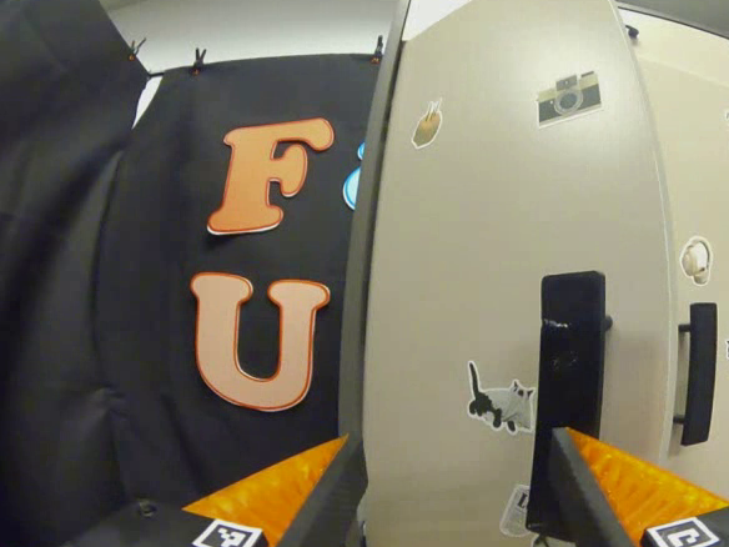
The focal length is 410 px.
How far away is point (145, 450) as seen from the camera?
0.78m

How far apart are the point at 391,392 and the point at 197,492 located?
876 millimetres

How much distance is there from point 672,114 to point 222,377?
0.92 meters

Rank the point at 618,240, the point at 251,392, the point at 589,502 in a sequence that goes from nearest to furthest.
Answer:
the point at 589,502 → the point at 618,240 → the point at 251,392

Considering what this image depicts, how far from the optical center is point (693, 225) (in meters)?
0.28

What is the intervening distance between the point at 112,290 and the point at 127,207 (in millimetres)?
213

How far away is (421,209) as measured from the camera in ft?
1.03

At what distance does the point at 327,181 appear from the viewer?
32.35 inches

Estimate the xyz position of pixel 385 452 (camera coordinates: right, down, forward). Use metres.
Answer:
(0.010, 0.168, 0.301)

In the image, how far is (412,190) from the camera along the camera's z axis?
32.8cm

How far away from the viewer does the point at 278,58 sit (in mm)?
928

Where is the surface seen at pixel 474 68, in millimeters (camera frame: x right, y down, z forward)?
(87, -202, 294)

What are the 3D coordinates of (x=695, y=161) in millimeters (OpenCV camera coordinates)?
(339, -133, 295)

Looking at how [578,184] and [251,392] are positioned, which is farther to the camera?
[251,392]

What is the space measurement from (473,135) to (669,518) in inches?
11.65

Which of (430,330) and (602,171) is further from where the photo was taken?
(430,330)

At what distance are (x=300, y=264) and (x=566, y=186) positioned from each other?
0.64 metres

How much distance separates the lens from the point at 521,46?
10.05 inches

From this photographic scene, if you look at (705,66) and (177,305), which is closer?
(705,66)

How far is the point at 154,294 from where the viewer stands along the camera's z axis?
0.82m

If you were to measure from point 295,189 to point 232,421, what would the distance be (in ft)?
1.92

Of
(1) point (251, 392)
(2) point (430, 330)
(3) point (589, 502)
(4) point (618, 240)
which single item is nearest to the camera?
(3) point (589, 502)

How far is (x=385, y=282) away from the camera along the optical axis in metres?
0.33
